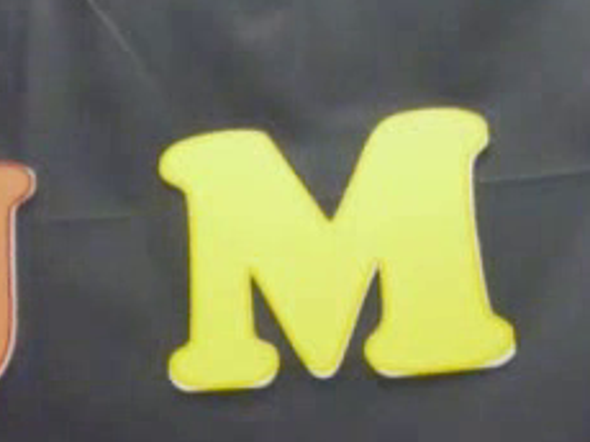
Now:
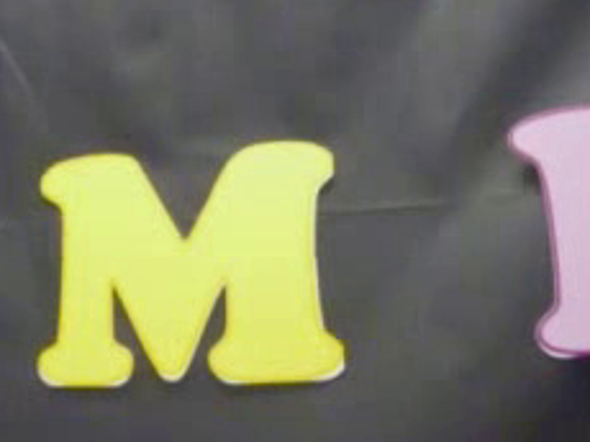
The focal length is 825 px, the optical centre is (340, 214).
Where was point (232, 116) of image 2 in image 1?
[370, 84]
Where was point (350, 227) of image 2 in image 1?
[510, 198]
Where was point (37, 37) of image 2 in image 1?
[142, 7]
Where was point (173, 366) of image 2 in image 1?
[324, 360]
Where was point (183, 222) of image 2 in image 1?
[326, 200]
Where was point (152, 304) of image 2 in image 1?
[296, 292]
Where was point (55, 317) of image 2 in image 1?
[185, 312]
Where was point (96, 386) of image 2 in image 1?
[237, 388]
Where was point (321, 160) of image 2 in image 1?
[474, 127]
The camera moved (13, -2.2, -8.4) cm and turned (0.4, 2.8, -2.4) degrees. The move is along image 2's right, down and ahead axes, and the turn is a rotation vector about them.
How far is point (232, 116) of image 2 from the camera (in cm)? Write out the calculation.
Match in image 1: (370, 84)
Lens distortion: too large to triangulate
Depth by eye ~ 98.5 cm
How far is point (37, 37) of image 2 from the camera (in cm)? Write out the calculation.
Match in image 1: (142, 7)
Lens distortion: too large to triangulate
Depth by eye ~ 101.5 cm
